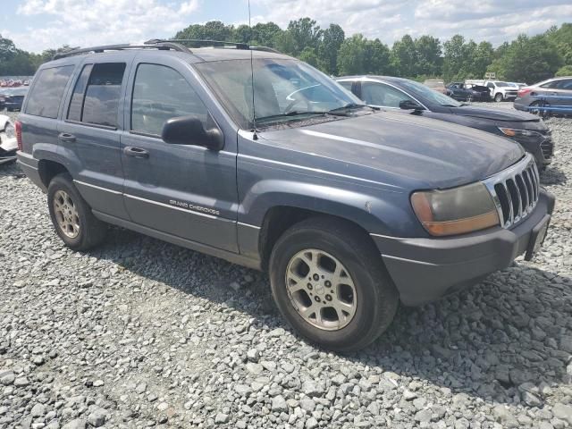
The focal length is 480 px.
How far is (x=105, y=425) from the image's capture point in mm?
2625

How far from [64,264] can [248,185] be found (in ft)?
8.27

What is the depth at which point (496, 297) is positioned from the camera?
3553mm

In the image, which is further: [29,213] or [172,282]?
[29,213]

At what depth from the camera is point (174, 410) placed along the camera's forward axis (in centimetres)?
270

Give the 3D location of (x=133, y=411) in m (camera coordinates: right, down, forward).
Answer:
(-0.86, 1.11, 2.72)

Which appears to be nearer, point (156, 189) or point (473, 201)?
point (473, 201)

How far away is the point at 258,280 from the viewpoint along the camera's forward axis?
4.05 meters

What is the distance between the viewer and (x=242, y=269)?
13.9ft

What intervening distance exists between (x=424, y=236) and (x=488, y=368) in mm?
960

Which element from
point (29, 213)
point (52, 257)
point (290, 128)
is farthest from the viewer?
point (29, 213)

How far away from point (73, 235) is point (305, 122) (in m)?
2.87

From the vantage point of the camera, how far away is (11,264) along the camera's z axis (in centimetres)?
481

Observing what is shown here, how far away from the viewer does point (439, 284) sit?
2.63m

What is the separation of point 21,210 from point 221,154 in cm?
463

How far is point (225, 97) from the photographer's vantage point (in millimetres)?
3385

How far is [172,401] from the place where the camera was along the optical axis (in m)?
2.77

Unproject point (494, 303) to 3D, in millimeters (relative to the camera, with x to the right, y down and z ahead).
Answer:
(1500, 639, 3469)

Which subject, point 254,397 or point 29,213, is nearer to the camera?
point 254,397

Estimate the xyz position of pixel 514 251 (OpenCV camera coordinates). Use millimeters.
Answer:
(1287, 209, 2721)

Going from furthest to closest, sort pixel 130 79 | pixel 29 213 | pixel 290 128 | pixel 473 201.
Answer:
pixel 29 213 → pixel 130 79 → pixel 290 128 → pixel 473 201

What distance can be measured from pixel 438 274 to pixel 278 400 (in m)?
1.12

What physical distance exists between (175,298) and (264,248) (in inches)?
42.7
